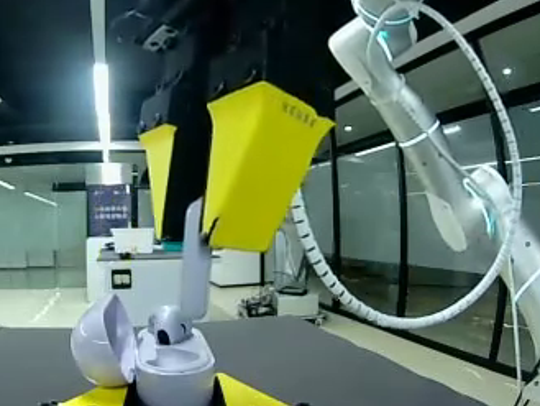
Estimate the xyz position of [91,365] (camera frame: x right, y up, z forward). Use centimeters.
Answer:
(-5.3, -5.0, 8.7)

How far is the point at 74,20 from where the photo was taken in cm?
236.7

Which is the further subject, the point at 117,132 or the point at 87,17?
the point at 117,132

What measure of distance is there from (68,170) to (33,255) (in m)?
1.392

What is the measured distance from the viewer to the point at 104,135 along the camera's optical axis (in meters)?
4.590

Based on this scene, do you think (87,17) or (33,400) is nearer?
(33,400)

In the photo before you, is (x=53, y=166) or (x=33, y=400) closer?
(x=33, y=400)

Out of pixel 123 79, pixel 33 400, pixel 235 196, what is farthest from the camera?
pixel 123 79

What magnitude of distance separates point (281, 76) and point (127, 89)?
429.4cm

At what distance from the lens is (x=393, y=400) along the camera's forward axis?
352 millimetres

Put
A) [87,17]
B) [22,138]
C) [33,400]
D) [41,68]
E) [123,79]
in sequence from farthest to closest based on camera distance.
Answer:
1. [22,138]
2. [123,79]
3. [41,68]
4. [87,17]
5. [33,400]

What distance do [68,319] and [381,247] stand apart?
3.093 m

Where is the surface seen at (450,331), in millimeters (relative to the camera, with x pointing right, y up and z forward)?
(1468, -906, 2311)

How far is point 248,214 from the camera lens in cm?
8.6

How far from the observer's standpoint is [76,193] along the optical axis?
4513 mm

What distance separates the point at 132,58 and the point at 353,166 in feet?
8.495

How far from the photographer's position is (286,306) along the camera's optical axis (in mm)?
3099

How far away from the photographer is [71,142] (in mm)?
4711

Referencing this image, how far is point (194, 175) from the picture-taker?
10.7cm

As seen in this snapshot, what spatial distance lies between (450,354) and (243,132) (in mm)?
2697

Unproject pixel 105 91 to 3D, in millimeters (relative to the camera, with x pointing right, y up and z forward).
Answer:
(-1686, 1259, 3294)

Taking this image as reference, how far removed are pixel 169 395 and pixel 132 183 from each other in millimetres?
5002

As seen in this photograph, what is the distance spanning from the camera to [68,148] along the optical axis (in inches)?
178.84
